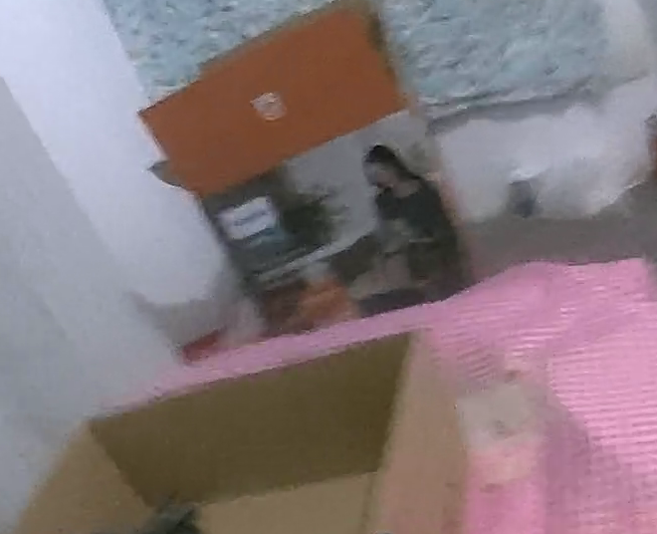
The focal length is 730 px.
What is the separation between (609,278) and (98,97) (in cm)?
153.5

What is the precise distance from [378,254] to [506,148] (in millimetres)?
708

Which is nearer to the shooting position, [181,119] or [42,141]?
[181,119]

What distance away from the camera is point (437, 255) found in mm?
1423

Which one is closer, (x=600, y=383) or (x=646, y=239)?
(x=600, y=383)

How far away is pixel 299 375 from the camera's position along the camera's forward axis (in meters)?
0.540

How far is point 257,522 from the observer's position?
54.5 cm

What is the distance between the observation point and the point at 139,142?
193.3 centimetres

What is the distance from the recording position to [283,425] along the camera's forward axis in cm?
56.3

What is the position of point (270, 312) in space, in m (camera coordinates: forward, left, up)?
(1.500, 0.117, -0.091)

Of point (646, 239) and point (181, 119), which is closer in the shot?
point (181, 119)

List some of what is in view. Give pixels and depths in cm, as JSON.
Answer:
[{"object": "box", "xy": [251, 492], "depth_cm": 58.0}]

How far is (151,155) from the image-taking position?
196.9 cm

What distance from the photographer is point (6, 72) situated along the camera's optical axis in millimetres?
1528

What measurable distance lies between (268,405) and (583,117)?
157.6cm

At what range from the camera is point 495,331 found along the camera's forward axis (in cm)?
62.0

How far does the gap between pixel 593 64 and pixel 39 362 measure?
5.059 ft

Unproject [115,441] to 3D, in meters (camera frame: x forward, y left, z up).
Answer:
(0.611, 0.182, -0.148)
